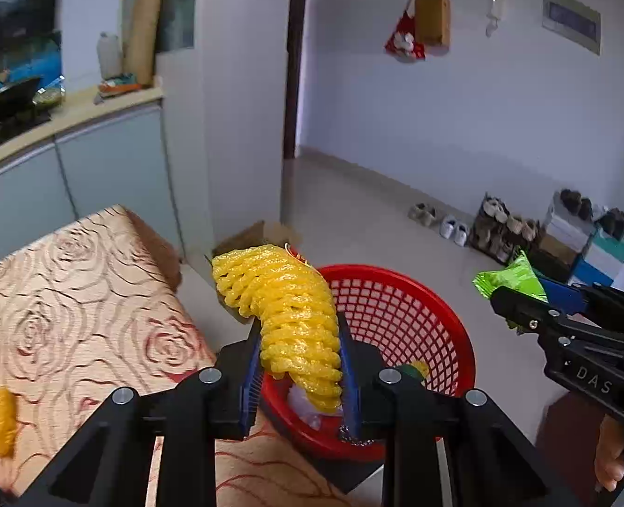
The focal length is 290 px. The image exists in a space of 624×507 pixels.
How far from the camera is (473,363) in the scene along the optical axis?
0.723 feet

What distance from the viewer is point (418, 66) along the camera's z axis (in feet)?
4.626

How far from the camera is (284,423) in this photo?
178mm

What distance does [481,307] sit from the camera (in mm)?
1191

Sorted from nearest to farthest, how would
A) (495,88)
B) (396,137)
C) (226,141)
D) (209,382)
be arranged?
1. (209,382)
2. (226,141)
3. (495,88)
4. (396,137)

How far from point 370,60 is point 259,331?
201.8 centimetres

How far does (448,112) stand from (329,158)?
102.7 centimetres

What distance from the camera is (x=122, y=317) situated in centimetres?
21.9

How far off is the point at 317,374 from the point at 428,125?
187.2 cm

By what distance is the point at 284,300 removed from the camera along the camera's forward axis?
0.098m

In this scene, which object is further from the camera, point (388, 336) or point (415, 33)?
point (415, 33)

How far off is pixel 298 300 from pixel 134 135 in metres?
0.962

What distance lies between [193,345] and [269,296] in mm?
149

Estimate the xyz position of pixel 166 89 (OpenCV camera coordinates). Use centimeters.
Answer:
(-45.7, -52.6, 72.2)

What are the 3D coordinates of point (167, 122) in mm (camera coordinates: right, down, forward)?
(-475, -438, 800)

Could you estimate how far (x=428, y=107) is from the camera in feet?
4.991

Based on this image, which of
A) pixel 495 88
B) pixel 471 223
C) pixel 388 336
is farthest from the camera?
pixel 471 223

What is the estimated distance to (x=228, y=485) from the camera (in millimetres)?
132

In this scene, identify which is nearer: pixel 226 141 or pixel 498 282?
pixel 498 282

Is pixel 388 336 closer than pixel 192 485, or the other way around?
pixel 192 485

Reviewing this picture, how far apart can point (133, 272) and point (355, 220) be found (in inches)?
57.82

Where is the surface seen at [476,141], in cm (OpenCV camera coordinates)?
(98.8, -66.2, 143.2)

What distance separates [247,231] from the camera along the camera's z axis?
1050 millimetres
